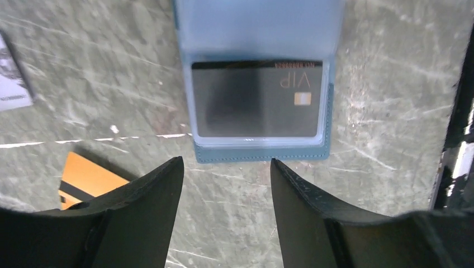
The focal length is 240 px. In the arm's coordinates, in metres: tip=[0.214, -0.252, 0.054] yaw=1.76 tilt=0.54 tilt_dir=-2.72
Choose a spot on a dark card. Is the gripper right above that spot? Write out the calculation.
Dark card: pixel (257, 97)
Going straight down, the gripper lands at: (234, 143)
Offset right in the picture ≈ 0.016 m
Offset up in the picture ≈ 0.036 m
Picture right, in the arm's axes = (cos(yaw), sin(yaw)) = (cos(1.76), sin(1.76)) = (-0.188, 0.982)
Picture up, in the arm's axes = (-sin(yaw), cos(yaw)) = (-0.982, -0.188)
Move = offset right × picture right + offset up × picture up = 0.016 × (-0.188, 0.982) + 0.036 × (-0.982, -0.188) = (-0.038, 0.009) m
Target = tip + move = (0.214, -0.252) + (-0.038, 0.009) = (0.176, -0.243) m
Distance to move = √((-0.038)² + 0.009²) = 0.039 m
Lined up (within 0.02 m)? 0.039 ≥ 0.02, so no
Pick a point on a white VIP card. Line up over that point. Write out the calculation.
White VIP card: pixel (15, 96)
Going straight down, the gripper lands at: (234, 143)
Offset right in the picture ≈ -0.183 m
Offset up in the picture ≈ 0.028 m
Picture right, in the arm's axes = (cos(yaw), sin(yaw)) = (cos(1.76), sin(1.76)) = (-0.188, 0.982)
Picture up, in the arm's axes = (-sin(yaw), cos(yaw)) = (-0.982, -0.188)
Move = offset right × picture right + offset up × picture up = -0.183 × (-0.188, 0.982) + 0.028 × (-0.982, -0.188) = (0.007, -0.185) m
Target = tip + move = (0.214, -0.252) + (0.007, -0.185) = (0.221, -0.437) m
Distance to move = √(0.007² + (-0.185)²) = 0.185 m
Lined up already (within 0.02 m)? 0.185 ≥ 0.02, so no
